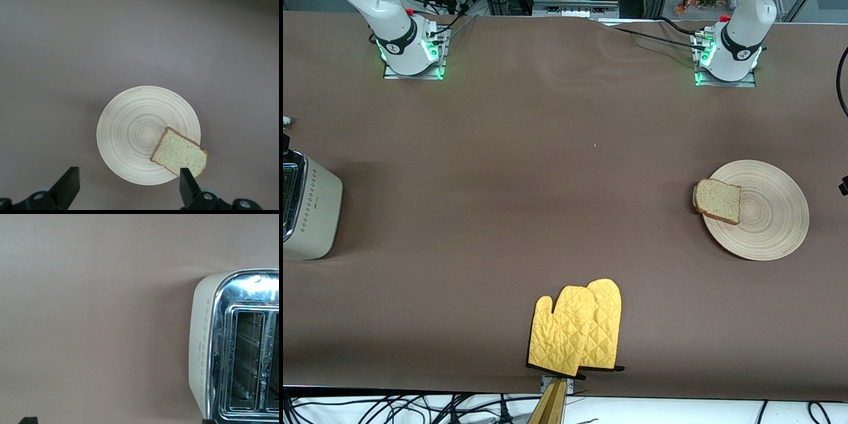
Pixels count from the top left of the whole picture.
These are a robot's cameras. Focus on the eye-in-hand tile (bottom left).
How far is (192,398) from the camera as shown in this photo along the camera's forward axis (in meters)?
0.565

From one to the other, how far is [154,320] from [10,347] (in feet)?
0.967

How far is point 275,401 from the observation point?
1.327ft

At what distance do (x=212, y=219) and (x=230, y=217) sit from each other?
3.4 cm

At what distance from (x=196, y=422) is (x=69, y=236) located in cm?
45.3

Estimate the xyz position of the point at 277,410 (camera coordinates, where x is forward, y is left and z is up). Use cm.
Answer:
(38.8, -19.7, -13.1)

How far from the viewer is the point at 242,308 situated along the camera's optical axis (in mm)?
366

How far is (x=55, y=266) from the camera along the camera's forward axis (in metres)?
0.539

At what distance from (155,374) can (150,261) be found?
22.5cm

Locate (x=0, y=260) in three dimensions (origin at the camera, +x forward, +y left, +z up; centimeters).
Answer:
(53.9, 27.1, 11.4)

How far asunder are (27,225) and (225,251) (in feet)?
1.258

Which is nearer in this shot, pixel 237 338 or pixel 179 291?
pixel 237 338

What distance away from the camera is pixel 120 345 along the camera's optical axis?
554mm

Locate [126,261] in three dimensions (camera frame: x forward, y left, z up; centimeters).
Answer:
(53.7, 2.4, 11.0)

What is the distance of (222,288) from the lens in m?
0.365

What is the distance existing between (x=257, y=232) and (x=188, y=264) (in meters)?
0.144

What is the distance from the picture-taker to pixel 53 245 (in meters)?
0.535

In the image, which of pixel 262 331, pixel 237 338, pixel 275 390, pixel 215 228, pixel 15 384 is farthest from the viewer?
pixel 15 384

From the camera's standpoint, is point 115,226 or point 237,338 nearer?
point 237,338

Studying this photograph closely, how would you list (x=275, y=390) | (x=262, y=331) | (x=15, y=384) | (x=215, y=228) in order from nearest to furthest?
(x=262, y=331)
(x=275, y=390)
(x=215, y=228)
(x=15, y=384)

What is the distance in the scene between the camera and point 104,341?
553 mm

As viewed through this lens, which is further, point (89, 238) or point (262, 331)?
point (89, 238)

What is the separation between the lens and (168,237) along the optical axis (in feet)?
1.744
